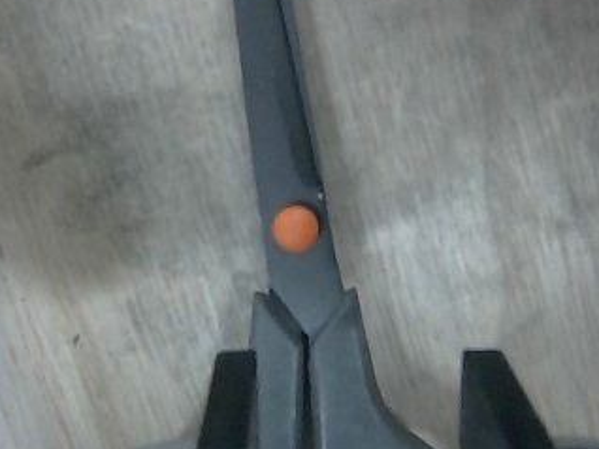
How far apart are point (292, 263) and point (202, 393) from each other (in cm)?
3.8

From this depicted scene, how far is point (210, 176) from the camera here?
0.194 meters

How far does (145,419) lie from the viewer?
0.201m

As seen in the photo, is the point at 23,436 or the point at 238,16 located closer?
the point at 238,16

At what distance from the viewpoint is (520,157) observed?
195mm

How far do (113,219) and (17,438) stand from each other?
2.25 inches

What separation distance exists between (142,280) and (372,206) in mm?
54

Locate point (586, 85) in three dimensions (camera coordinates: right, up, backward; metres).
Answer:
(0.064, 0.031, -0.193)

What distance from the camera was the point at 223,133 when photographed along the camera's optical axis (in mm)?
193

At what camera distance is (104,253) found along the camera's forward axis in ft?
0.645

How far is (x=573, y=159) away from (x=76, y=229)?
0.113 m

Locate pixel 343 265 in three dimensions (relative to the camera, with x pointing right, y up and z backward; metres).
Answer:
(0.010, -0.009, -0.197)

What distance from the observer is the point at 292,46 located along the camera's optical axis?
7.28 inches

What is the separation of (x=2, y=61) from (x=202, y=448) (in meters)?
0.110

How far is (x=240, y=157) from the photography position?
0.194 meters

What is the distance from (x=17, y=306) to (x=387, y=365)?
0.280 feet

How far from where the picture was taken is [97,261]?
0.646 ft

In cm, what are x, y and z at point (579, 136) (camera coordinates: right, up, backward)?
(6.3, 2.0, -19.5)

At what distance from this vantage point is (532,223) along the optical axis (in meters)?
0.197
